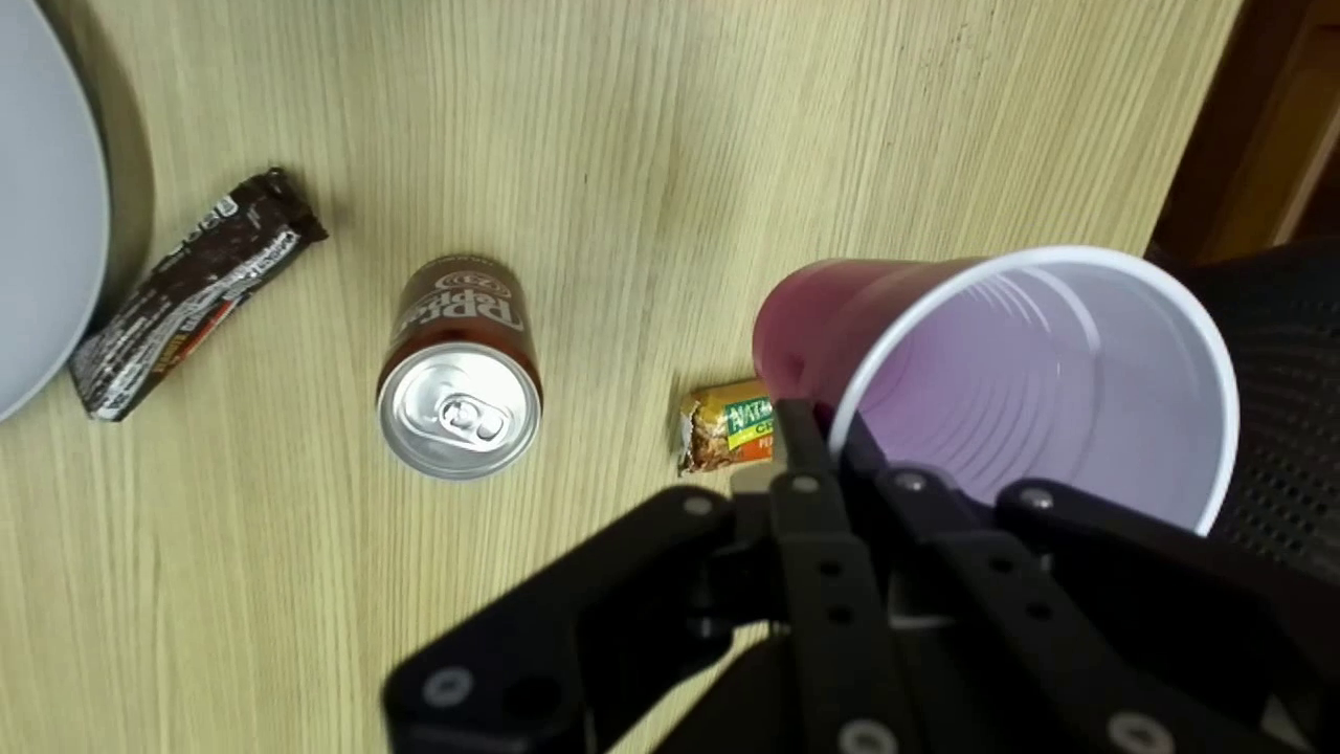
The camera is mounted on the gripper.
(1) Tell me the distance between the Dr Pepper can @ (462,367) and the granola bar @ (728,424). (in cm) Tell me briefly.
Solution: That's roughly 16.9 centimetres.
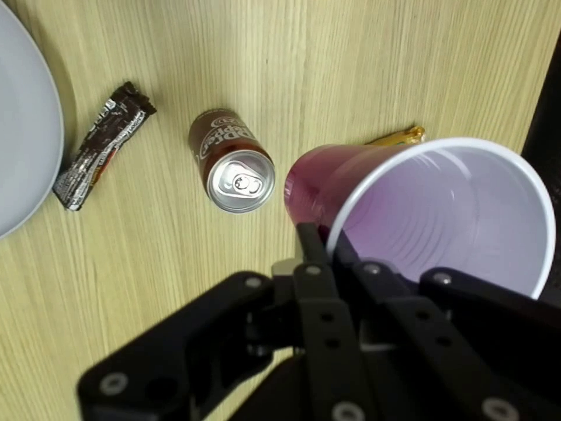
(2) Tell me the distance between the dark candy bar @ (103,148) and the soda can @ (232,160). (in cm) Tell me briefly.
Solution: That's roughly 13.6 centimetres.
